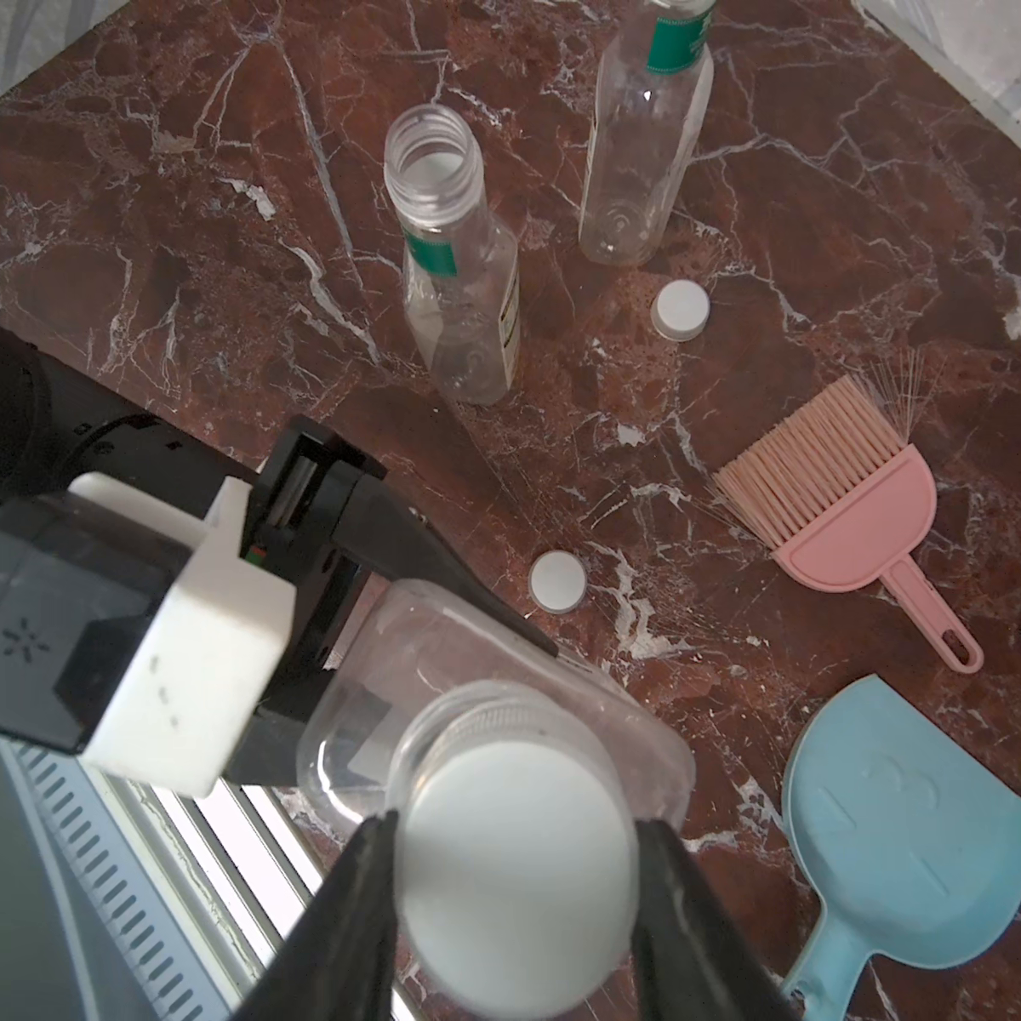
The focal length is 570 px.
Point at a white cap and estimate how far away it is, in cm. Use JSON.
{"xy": [684, 303], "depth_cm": 41.8}
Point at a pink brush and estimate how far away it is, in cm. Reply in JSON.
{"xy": [831, 487], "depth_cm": 39.9}
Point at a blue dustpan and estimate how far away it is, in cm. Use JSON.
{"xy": [911, 831], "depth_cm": 36.8}
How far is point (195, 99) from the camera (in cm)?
47.3
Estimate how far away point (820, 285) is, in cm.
42.8
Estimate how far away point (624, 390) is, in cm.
42.1
